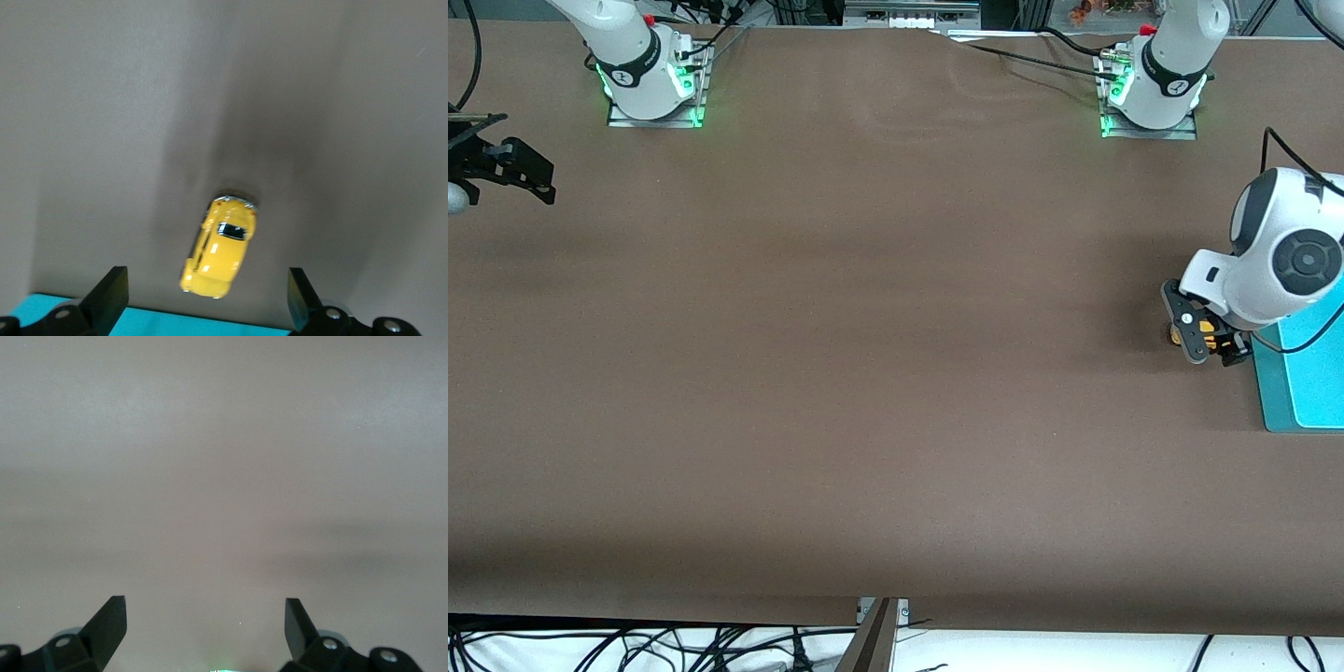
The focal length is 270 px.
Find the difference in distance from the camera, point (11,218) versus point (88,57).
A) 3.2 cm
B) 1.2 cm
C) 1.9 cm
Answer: A) 3.2 cm
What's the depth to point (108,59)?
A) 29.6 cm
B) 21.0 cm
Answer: B) 21.0 cm
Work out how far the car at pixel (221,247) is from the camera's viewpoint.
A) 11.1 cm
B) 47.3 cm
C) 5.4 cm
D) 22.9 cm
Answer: D) 22.9 cm
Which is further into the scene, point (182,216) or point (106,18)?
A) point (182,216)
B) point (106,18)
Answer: A) point (182,216)
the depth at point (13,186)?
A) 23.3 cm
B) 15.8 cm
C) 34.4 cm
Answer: A) 23.3 cm
